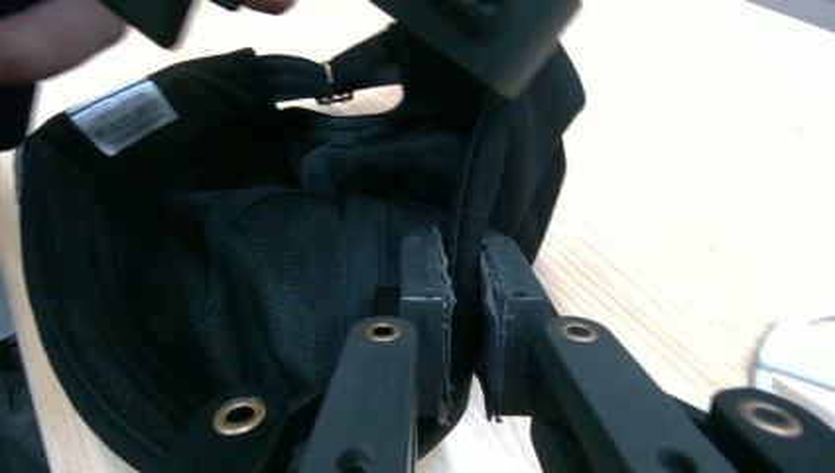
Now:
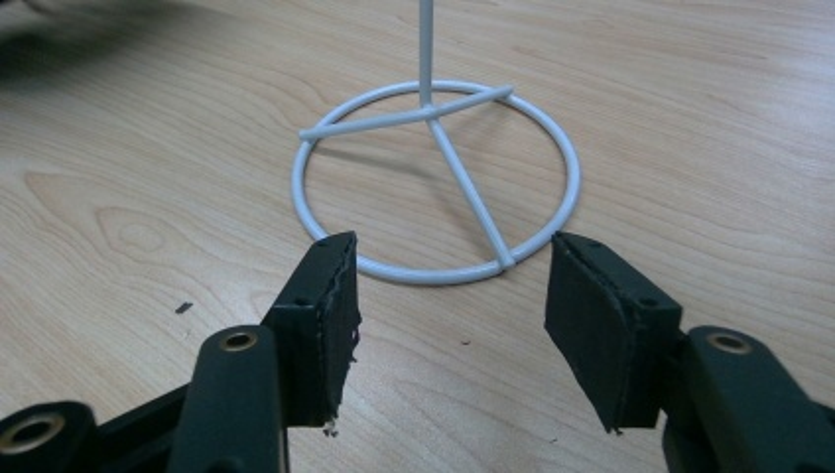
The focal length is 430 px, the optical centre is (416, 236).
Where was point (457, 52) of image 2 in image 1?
out of view
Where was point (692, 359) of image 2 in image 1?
on the gripper
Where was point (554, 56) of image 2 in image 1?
out of view
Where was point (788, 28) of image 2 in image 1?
out of view
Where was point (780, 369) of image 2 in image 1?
on the gripper
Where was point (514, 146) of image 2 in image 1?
out of view
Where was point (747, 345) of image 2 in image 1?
on the gripper
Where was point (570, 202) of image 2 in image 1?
out of view
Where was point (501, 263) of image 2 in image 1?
out of view
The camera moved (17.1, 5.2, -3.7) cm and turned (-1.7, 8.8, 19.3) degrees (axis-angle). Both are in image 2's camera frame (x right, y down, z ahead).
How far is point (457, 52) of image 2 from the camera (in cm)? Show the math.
Match in image 1: out of view, so can't triangulate
Depth ≈ 27.3 cm
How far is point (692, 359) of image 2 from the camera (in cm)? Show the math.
Match in image 1: it moves with the camera, so can't triangulate
Depth ≈ 6.5 cm
